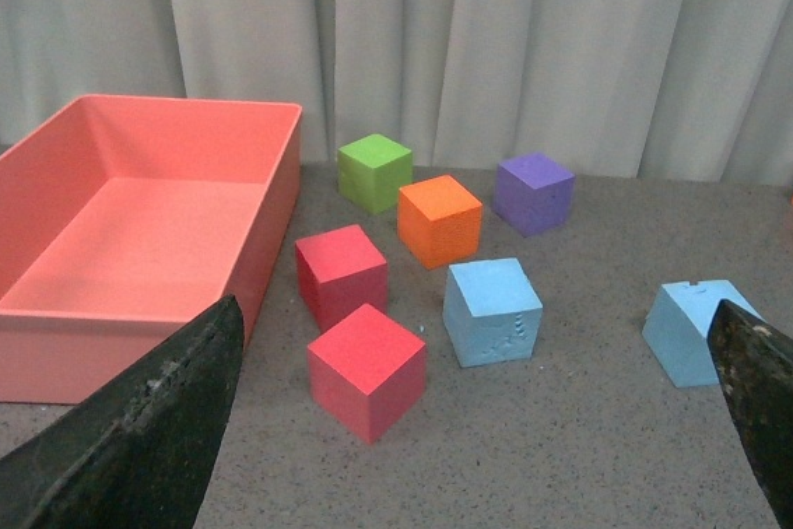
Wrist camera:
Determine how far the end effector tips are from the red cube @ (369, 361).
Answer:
It's 0.289m.
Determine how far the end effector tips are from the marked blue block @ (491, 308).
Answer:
It's 0.332m.
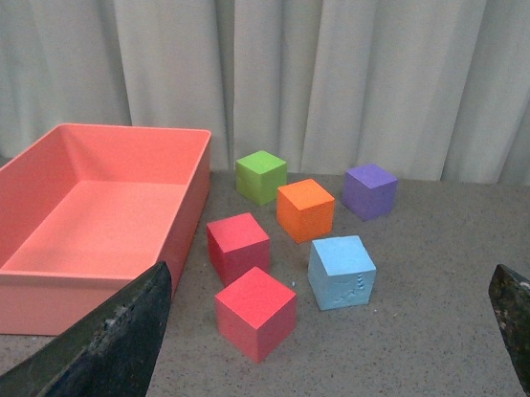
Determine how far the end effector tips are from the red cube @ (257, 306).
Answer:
It's 0.289m.
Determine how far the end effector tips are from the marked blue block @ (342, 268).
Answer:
It's 0.334m.
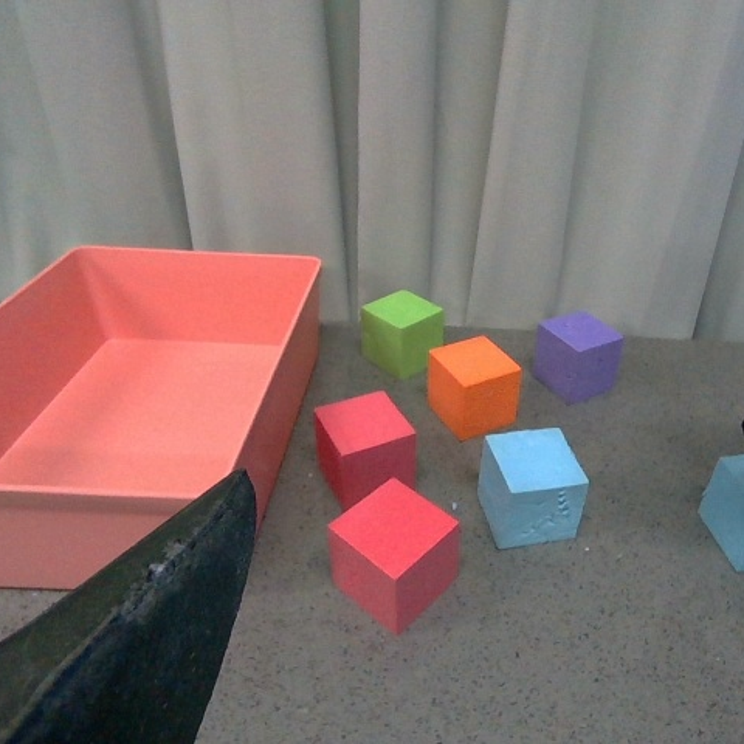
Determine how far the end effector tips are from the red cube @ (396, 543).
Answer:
It's 0.288m.
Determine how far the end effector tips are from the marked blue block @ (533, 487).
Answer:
It's 0.328m.
